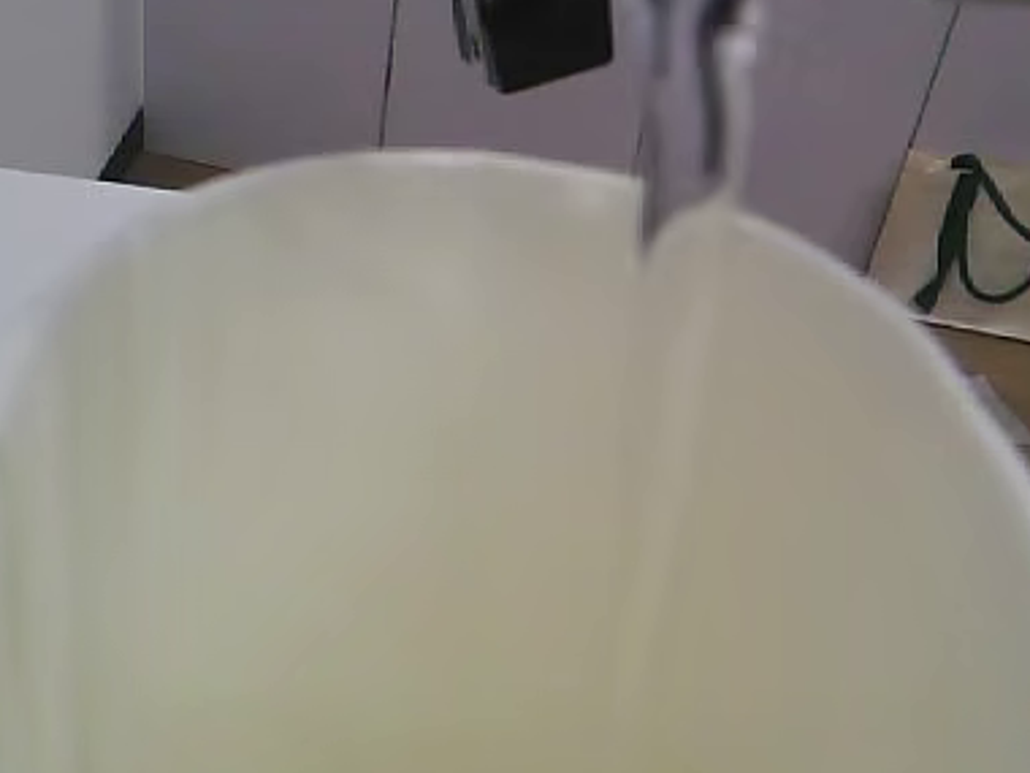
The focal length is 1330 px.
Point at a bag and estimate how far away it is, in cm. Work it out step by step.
Position in the image: (993, 245)
Edges: (982, 331), (1017, 163)
Span in the image = √((1017 − 982)² + (331 − 163)²) = 172 px
True span ≈ 27.3 cm
Depth = focal length × true span ÷ span in the image = 1330 × 27.3 ÷ 172 = 211.1 cm
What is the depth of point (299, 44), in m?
2.128
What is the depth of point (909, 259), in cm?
218.5
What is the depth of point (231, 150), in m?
2.236
